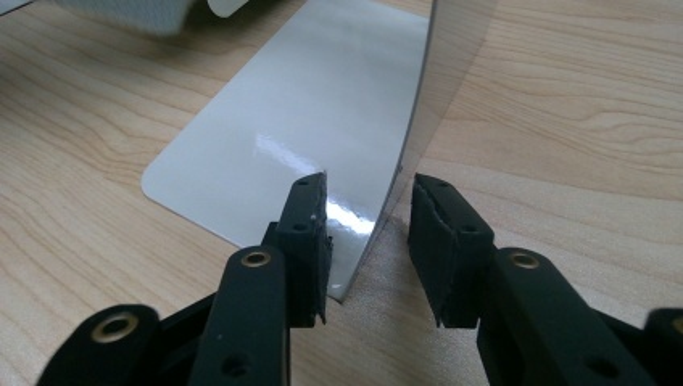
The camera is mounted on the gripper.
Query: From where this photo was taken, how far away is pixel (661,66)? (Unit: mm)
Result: 150mm.
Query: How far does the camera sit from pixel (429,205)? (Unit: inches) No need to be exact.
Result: 3in.
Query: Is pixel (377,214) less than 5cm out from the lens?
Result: No.
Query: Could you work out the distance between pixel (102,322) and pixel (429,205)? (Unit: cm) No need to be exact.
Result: 7cm.
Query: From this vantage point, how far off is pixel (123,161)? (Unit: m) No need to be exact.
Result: 0.13m.
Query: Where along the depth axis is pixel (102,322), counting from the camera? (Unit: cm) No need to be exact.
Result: 5cm.
